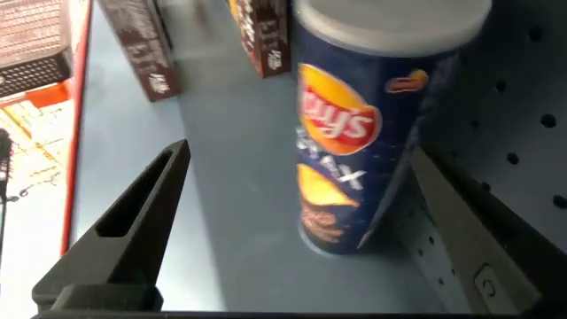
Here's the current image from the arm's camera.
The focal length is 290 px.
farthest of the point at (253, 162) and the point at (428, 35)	point at (253, 162)
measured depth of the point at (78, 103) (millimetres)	404
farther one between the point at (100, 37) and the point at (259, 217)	point at (100, 37)
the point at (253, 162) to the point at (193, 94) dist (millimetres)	150
